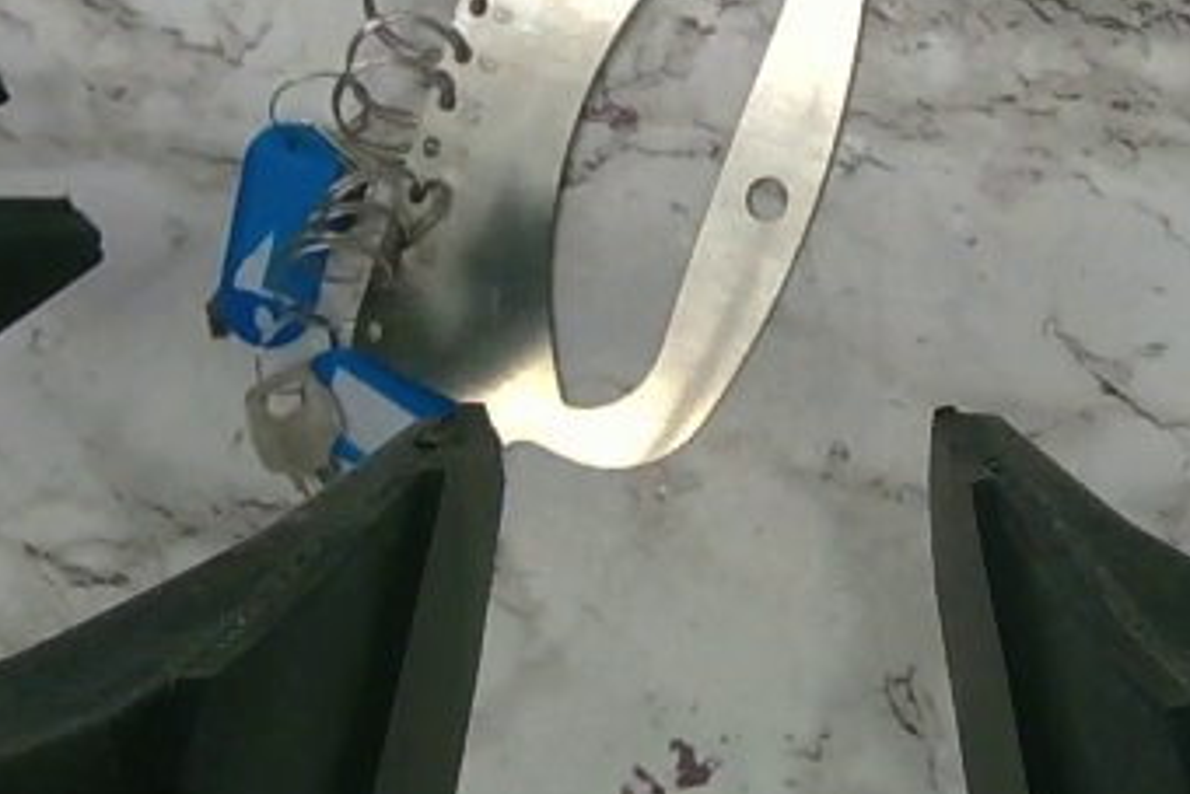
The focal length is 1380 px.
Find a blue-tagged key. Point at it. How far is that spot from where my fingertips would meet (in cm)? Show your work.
Where the fingertips would meet: pixel (705, 449), depth ≈ 14.9 cm
Blue-tagged key: pixel (271, 285), depth ≈ 29.1 cm
Ahead = object depth − fingertip depth = 29.1 − 14.9 = 14.2 cm
Right of the fingertips ≈ -9.8 cm
Down from the fingertips ≈ -1.6 cm
Total distance = √(ahead² + right² + down²) = √(14.2² + (-9.8)² + (-1.6)²) = 17.3 cm
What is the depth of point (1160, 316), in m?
0.237
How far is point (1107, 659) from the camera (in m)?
0.080
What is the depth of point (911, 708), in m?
0.250
